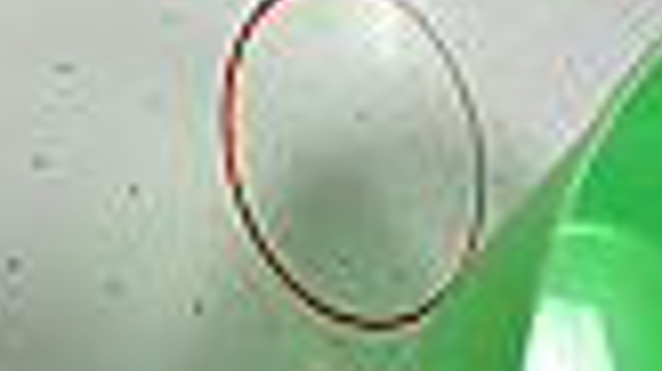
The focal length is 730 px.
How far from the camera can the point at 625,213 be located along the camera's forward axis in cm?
20.5

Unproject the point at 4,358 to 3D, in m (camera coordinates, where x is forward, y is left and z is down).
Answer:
(0.162, 0.073, 0.039)

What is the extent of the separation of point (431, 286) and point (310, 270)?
0.05 m

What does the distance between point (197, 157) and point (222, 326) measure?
0.05 meters

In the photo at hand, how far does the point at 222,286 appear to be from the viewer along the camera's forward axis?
0.660 feet

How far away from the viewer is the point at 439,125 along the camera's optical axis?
10.77 inches

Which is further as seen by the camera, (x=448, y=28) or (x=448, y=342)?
(x=448, y=28)

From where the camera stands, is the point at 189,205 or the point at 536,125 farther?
the point at 536,125

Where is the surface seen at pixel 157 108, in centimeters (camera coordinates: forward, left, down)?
(19.6, 4.7, -2.1)

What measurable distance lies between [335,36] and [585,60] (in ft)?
0.56

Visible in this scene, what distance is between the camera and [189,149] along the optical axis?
201 millimetres

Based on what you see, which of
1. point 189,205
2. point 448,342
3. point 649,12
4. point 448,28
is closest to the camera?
point 448,342

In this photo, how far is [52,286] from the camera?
17.1cm

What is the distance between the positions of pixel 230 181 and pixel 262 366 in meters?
0.05

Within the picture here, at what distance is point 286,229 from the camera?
219 millimetres

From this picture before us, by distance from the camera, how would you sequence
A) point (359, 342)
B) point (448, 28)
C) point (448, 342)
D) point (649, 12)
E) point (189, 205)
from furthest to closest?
1. point (649, 12)
2. point (448, 28)
3. point (359, 342)
4. point (189, 205)
5. point (448, 342)

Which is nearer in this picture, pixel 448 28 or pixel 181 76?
pixel 181 76

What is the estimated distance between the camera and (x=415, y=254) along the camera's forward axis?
0.828ft

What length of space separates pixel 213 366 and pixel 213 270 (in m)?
0.03

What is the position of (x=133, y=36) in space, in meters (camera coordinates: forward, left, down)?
(0.195, 0.053, -0.040)

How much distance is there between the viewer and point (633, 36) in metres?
0.41

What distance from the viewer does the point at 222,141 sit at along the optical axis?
0.21 metres

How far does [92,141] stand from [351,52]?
100 mm
